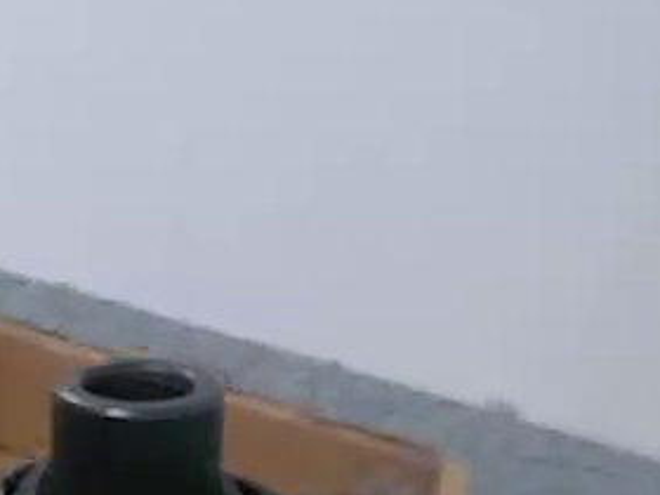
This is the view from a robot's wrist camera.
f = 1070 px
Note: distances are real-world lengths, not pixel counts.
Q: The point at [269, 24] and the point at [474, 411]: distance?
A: ~17.8 centimeters.
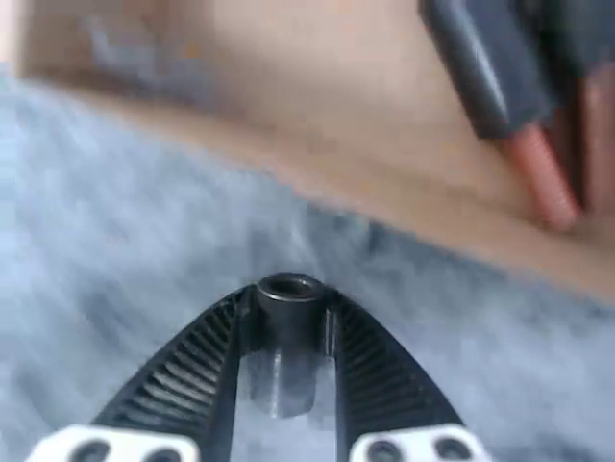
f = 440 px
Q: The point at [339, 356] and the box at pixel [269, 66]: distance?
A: ~7.8 centimeters.
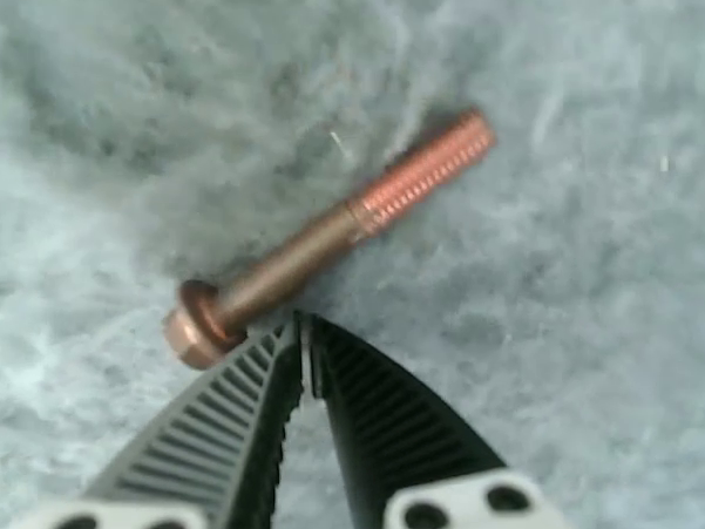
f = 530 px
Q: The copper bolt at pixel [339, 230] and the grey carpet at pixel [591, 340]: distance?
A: ~6.2 centimeters.
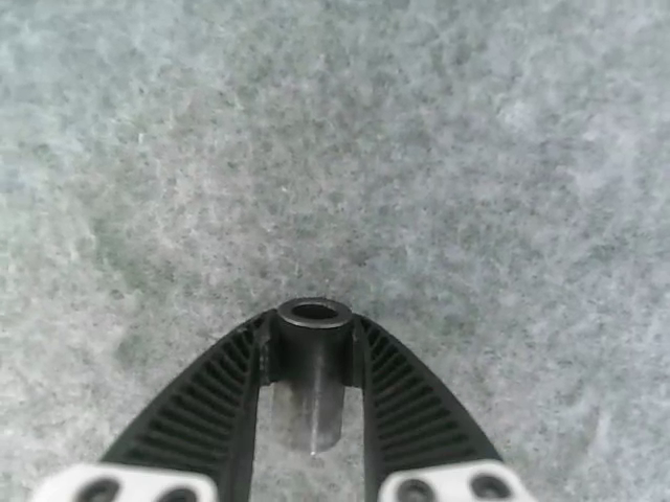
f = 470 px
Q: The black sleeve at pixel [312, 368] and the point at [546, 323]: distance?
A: ~6.3 centimeters.
